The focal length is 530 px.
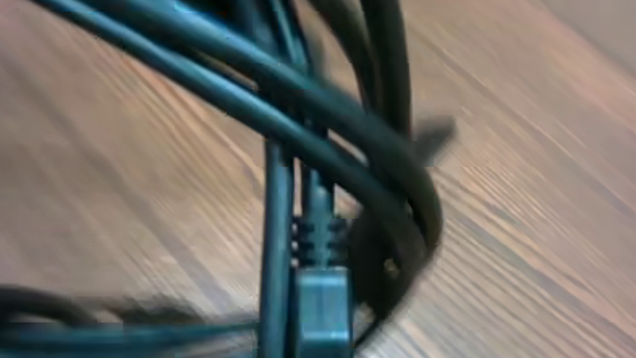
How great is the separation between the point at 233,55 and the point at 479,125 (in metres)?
0.367

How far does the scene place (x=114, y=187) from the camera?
31.8 cm

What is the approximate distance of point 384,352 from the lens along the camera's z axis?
30.6 cm

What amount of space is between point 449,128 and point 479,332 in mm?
160

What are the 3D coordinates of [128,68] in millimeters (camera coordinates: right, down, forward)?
(-130, -75, 365)

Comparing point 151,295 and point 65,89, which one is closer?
point 151,295

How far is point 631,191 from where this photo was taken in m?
0.425

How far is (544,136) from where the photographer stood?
432 mm

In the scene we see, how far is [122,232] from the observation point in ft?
1.000

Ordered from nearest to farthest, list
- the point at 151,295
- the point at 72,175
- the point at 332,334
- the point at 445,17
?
the point at 332,334, the point at 151,295, the point at 72,175, the point at 445,17

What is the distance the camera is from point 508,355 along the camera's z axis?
32.4cm

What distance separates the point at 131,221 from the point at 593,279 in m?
0.316

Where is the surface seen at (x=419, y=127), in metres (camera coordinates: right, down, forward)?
(0.078, -0.039, 0.403)

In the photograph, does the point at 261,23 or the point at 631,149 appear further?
the point at 631,149

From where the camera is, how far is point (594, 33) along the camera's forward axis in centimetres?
52.0

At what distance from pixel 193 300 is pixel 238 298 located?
2.5 cm

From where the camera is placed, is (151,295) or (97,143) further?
(97,143)

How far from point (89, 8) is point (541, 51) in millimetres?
487

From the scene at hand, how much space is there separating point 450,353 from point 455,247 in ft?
0.241

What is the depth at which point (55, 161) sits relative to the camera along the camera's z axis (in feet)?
1.041

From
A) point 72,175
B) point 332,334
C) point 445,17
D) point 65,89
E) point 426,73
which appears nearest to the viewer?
point 332,334

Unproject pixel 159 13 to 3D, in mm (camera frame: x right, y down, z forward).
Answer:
(-23, -24, 77)

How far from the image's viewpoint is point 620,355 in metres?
0.343
